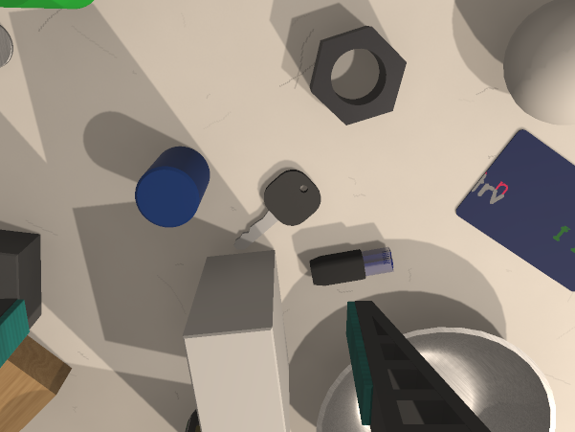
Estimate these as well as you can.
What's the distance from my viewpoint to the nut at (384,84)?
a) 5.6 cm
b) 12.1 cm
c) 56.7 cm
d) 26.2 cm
d
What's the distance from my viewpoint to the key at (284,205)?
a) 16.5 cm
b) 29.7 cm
b
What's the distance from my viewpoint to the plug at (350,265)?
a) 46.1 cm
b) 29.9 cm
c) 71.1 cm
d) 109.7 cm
b
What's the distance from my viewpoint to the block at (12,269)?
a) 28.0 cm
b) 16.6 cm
a
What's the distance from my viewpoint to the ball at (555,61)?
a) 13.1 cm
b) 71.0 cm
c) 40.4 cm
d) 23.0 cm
d
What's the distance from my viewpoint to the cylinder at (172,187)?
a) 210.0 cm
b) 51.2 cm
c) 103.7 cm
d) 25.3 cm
d
